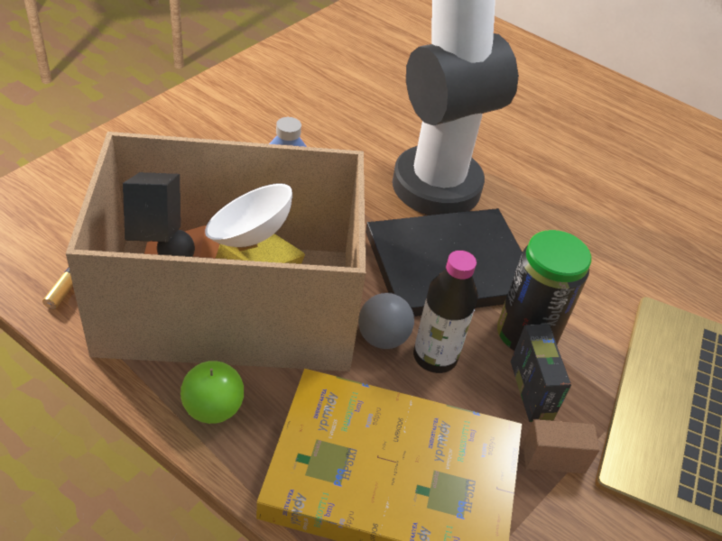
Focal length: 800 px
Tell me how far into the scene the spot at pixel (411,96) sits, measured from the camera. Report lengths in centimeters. 106.9 cm
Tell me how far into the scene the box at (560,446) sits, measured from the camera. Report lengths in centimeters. 84.2 cm
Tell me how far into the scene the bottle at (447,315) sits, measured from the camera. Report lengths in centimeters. 87.8 cm
